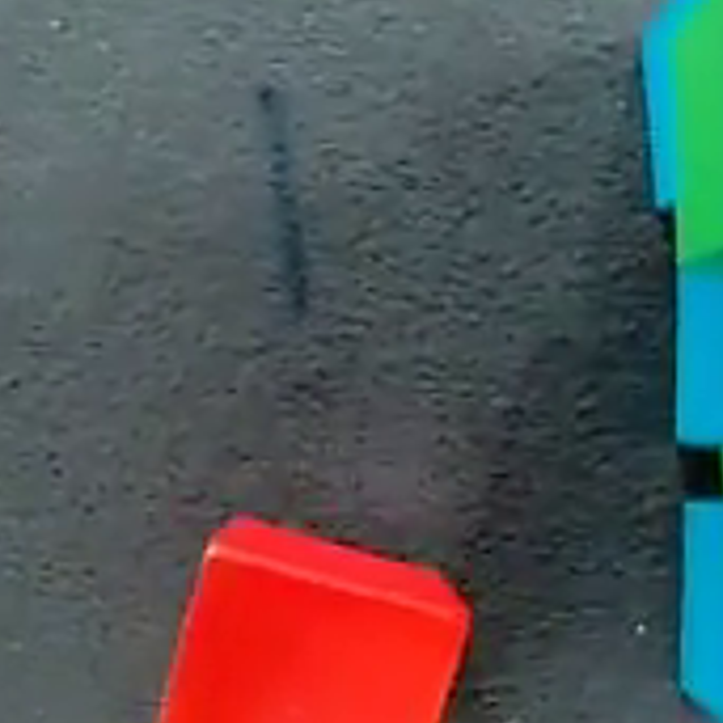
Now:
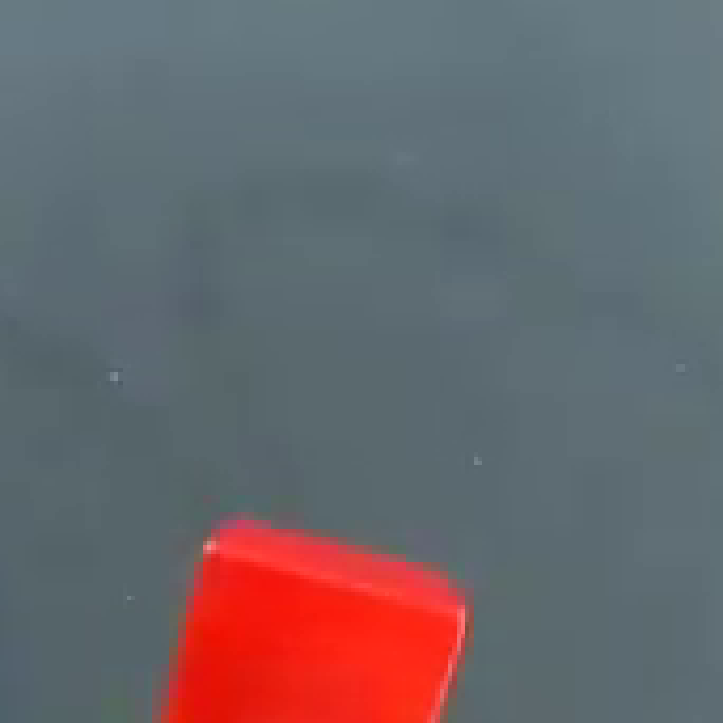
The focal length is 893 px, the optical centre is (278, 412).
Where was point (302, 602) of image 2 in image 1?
moved
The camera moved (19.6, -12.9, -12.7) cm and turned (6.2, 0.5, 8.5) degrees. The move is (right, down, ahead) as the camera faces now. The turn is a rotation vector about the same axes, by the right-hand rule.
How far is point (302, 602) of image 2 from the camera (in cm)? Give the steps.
In image 1: it moved, so can't triangulate
Depth: about 9.5 cm
